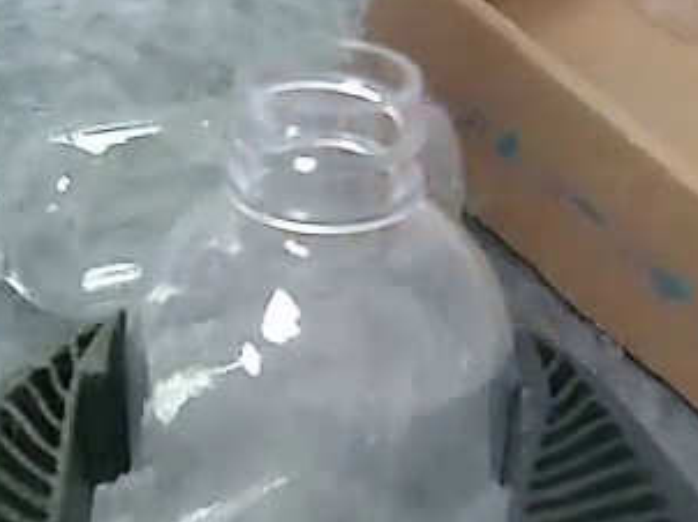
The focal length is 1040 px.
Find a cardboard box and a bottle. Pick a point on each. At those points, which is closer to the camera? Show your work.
Cardboard box: at (666, 174), depth ≈ 22.3 cm
Bottle: at (317, 345), depth ≈ 11.8 cm
Compare the depths: 11.8 < 22.3
Closer to the camera: bottle
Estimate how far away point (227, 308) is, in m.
0.12
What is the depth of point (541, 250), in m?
0.27
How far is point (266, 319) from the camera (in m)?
0.12
